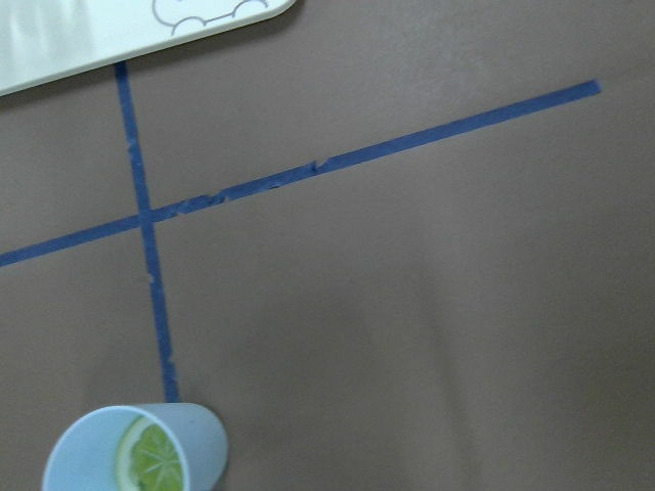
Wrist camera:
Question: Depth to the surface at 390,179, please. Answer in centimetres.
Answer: approx. 32.2 centimetres

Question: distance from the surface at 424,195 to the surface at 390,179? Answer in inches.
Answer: approx. 1.0 inches

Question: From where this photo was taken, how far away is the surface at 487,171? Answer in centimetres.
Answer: approx. 31.3 centimetres

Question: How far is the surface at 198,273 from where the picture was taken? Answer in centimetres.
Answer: approx. 33.2 centimetres

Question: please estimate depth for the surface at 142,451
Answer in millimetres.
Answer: approx. 294 millimetres

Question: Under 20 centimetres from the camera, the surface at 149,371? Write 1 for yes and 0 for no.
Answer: 0

